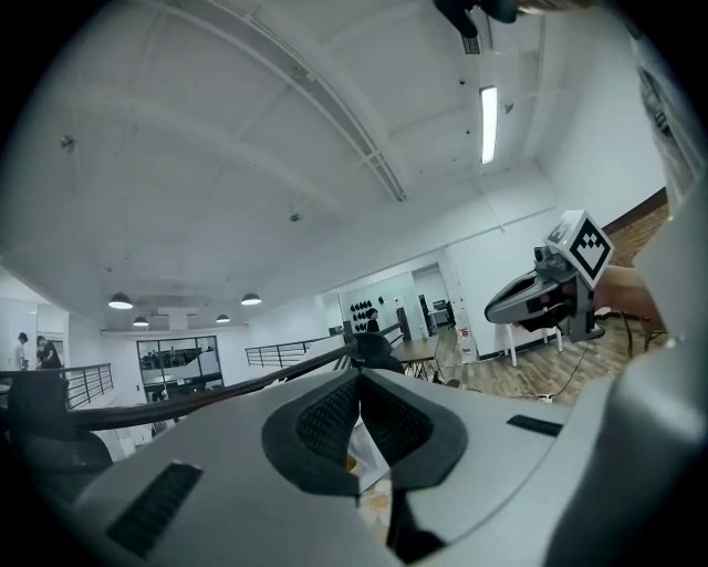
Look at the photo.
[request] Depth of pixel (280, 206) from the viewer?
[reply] Depth: 2.92 m.
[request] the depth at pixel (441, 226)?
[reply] 2.99 m.
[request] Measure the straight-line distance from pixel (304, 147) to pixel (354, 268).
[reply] Just about 2.58 m.
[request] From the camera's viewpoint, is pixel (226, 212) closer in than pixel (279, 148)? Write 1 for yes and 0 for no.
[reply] 0
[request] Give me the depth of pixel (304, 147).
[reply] It's about 1.93 m away.
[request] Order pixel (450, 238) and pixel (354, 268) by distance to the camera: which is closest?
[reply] Closer: pixel (450, 238)
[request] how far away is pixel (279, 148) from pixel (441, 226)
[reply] I get 3.08 m.
